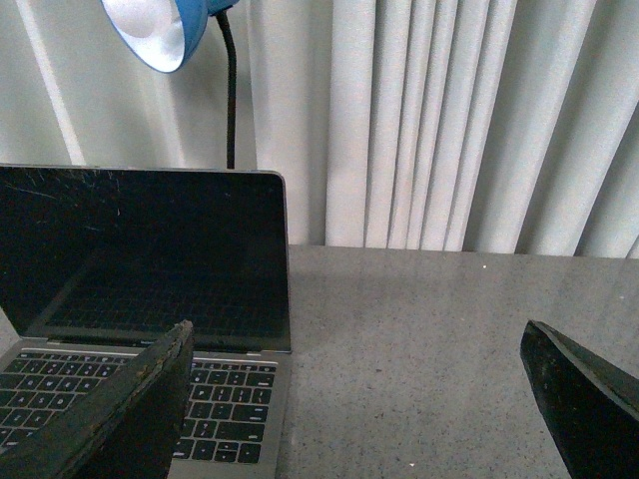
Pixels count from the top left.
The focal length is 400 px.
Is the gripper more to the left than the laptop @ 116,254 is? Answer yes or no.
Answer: No.
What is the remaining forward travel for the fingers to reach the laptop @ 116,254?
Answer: 231 mm.
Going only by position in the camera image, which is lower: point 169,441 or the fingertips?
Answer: Point 169,441.
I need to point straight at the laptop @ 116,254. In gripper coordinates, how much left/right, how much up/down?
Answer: Left by 195 mm; down by 119 mm.
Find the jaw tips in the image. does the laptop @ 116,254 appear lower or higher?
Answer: Higher.
